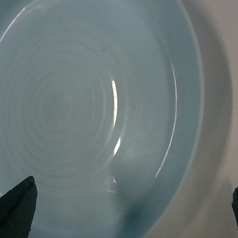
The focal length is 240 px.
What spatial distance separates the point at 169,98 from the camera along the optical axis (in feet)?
0.401

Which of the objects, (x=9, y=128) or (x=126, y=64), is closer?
(x=126, y=64)

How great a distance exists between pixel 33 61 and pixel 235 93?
0.130 meters

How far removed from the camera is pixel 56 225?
140 mm

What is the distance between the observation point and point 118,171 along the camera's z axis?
0.419ft

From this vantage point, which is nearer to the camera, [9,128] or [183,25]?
[183,25]

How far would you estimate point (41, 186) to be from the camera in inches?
5.91

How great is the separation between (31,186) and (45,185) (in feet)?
0.205

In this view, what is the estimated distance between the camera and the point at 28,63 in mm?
169

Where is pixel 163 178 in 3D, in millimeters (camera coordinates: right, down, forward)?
(22, 30, 116)

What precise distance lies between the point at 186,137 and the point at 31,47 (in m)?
0.124

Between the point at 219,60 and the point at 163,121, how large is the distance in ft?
0.126

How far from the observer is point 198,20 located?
0.118 metres

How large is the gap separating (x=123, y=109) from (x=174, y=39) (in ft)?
0.146

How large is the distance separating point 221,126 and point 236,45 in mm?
39

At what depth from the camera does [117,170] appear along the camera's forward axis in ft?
0.420

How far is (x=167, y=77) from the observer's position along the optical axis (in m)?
0.124

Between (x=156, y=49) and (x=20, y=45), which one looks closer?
(x=156, y=49)

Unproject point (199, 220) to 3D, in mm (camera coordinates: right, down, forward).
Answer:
(38, 48, 110)

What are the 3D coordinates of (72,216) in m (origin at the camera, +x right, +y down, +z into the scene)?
(-0.028, 0.059, 0.137)

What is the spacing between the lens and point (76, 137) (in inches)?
5.67
